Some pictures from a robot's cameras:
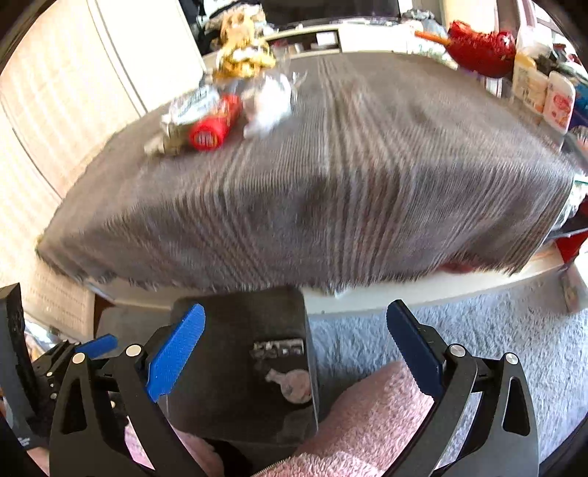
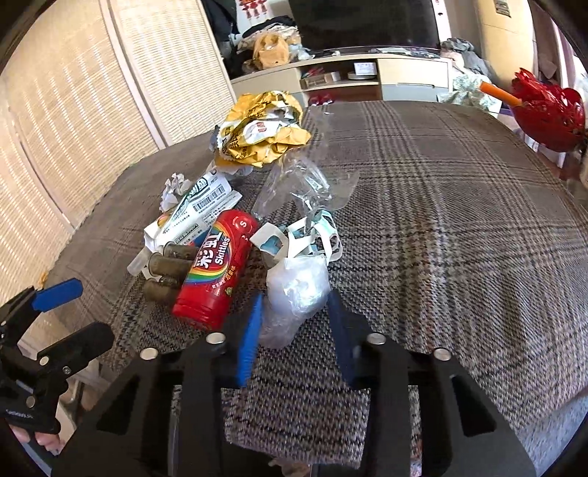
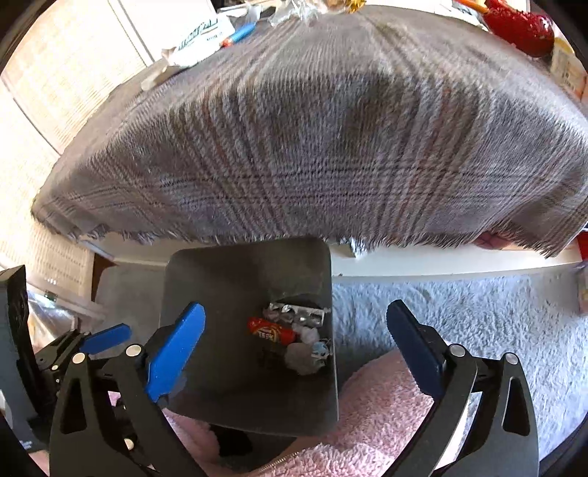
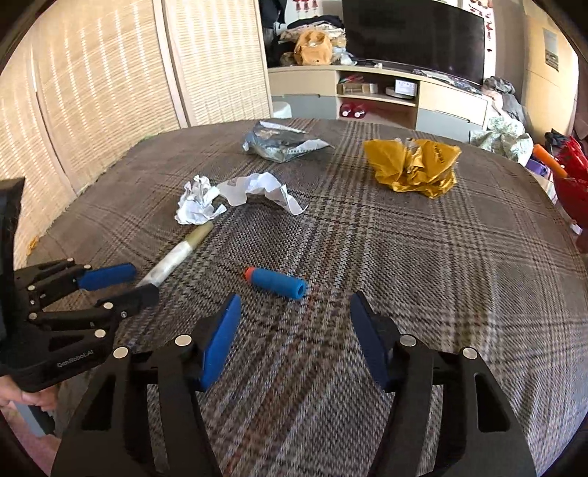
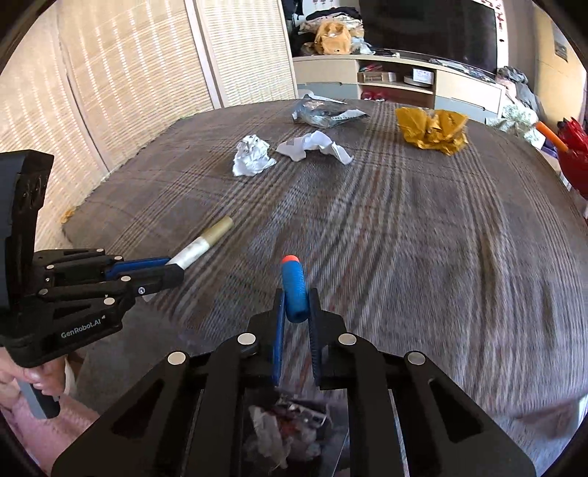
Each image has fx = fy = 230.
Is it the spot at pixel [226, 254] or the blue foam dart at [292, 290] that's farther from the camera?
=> spot at pixel [226, 254]
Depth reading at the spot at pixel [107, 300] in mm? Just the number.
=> 89
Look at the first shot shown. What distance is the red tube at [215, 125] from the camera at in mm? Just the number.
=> 183
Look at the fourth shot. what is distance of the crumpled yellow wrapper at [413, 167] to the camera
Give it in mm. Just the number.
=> 192
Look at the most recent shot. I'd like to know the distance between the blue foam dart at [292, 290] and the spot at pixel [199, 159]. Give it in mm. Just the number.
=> 292
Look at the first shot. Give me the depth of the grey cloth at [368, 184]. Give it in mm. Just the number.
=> 139
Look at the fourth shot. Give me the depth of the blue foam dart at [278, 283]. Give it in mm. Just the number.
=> 141
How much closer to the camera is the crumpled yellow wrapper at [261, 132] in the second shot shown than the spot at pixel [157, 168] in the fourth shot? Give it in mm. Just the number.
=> 172
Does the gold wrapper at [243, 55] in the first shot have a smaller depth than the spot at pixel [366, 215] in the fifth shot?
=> No
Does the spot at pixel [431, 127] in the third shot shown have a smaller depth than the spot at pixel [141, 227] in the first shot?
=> Yes
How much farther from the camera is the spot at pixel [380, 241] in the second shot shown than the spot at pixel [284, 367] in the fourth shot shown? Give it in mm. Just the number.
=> 36
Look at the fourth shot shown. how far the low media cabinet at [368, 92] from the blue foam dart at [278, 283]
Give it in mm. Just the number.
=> 1495
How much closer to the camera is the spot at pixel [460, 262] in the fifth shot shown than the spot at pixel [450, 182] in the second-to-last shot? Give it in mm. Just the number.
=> 50
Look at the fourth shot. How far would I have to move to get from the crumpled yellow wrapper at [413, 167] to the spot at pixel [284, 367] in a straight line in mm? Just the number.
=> 205
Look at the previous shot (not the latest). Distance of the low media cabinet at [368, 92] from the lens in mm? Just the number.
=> 1160
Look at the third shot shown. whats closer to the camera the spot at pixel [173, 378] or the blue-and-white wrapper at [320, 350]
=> spot at pixel [173, 378]
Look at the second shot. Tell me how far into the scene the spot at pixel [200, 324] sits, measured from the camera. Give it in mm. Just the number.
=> 123
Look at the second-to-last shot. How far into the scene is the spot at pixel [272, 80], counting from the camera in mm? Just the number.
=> 1197
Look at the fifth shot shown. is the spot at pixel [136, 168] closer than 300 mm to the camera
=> No
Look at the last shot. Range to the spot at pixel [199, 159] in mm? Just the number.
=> 318
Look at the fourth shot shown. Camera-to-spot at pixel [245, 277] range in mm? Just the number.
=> 159
